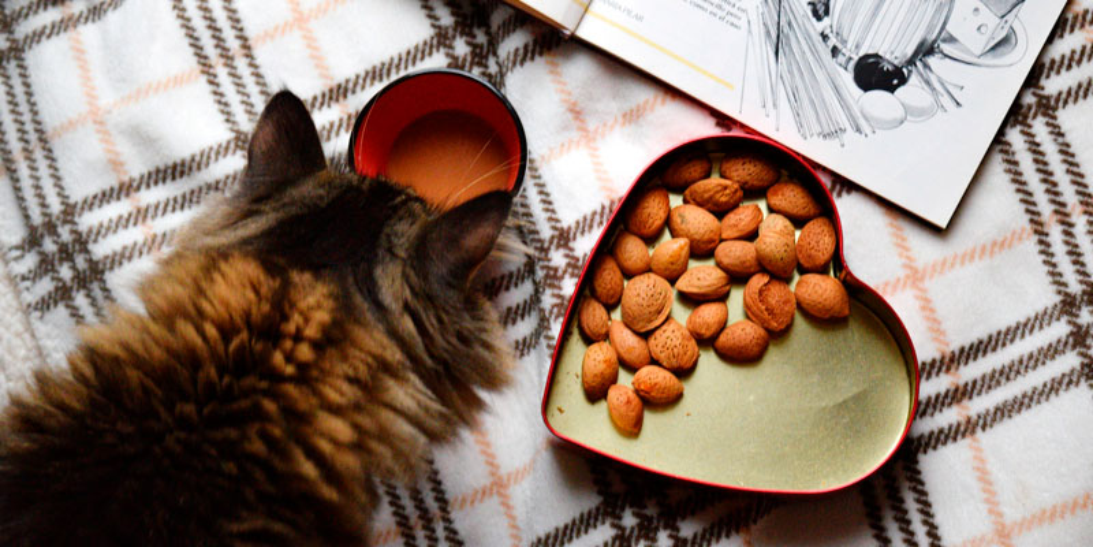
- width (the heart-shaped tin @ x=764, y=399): 19.0 centimetres
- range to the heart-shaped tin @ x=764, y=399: 51.2 centimetres
